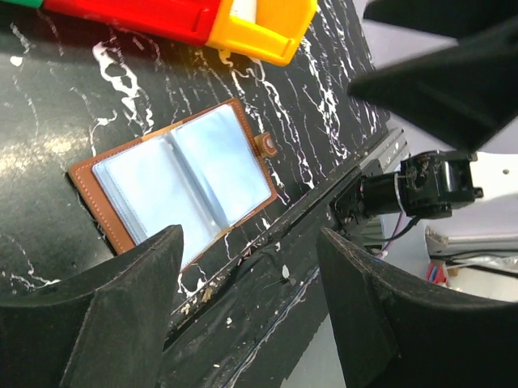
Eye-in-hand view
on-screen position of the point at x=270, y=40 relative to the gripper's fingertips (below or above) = above
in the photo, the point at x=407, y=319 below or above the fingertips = below
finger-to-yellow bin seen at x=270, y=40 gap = 24 centimetres
